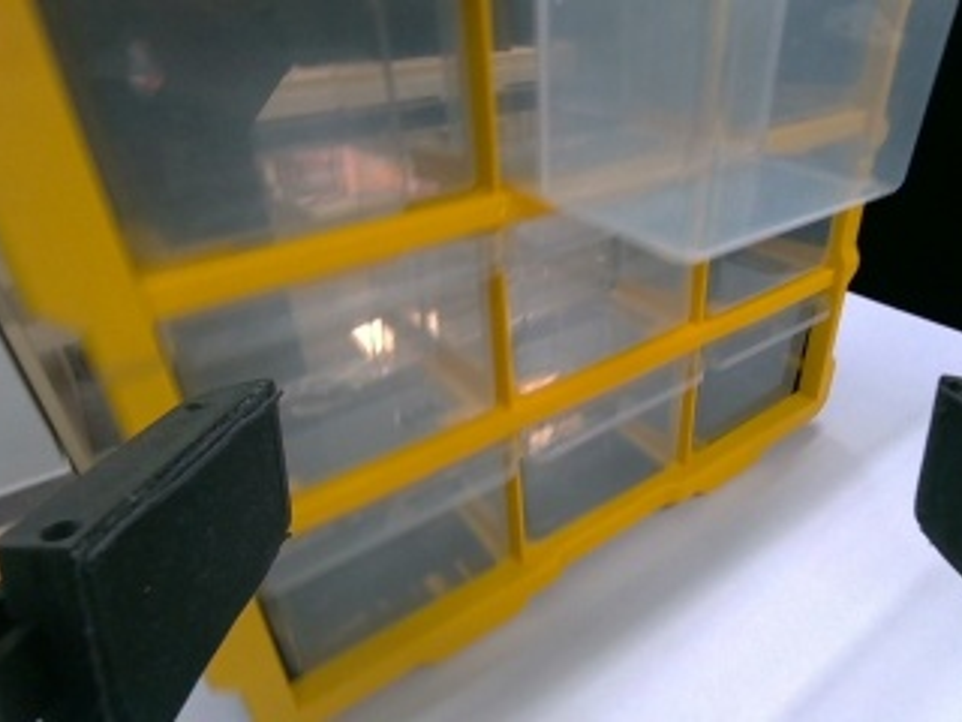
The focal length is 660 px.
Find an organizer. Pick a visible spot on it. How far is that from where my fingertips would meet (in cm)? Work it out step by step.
Where the fingertips would meet: at (589, 404), depth ≈ 11.4 cm
Organizer: at (732, 109), depth ≈ 16.2 cm
Ahead = object depth - fingertip depth = 16.2 - 11.4 = 4.8 cm
Right of the fingertips ≈ 4.0 cm
Down from the fingertips ≈ -7.0 cm
Straight-line distance = √(ahead² + right² + down²) = √(4.8² + 4.0² + (-7.0)²) = 9.4 cm
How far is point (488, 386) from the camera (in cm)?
27.8
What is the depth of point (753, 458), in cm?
42.3
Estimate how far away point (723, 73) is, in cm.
15.5
